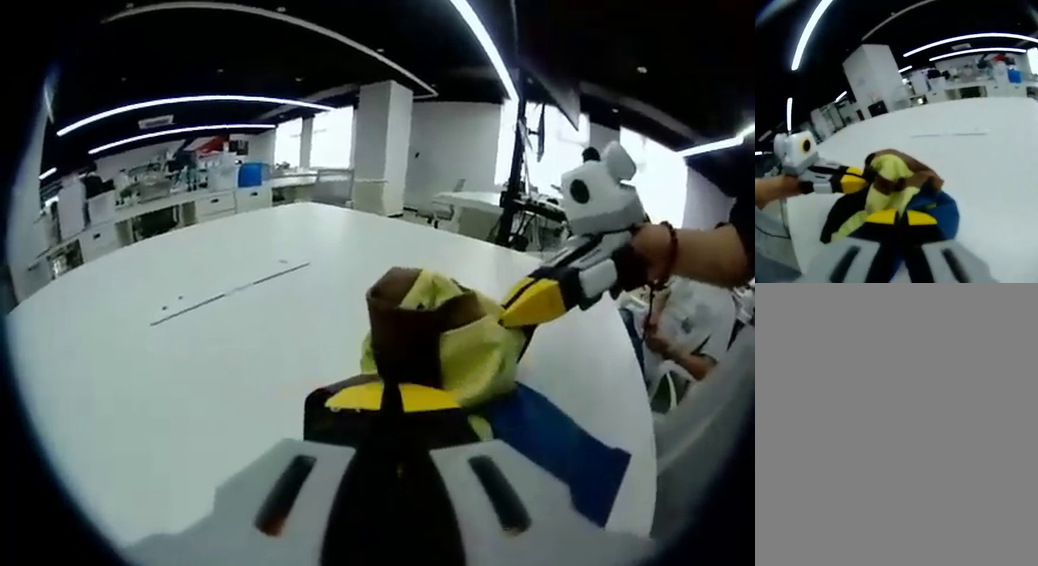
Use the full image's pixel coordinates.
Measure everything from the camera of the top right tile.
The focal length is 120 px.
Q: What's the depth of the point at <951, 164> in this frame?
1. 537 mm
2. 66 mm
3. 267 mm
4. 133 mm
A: 3
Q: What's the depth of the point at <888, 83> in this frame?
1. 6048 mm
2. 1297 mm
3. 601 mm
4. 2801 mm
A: 4
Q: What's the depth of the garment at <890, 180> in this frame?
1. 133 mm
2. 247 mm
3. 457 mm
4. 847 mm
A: 1
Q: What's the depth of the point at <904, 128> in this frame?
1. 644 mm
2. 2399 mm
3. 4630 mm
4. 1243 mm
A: 1
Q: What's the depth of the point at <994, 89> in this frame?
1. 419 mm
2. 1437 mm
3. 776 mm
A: 2
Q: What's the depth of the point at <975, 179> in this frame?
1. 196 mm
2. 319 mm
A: 1
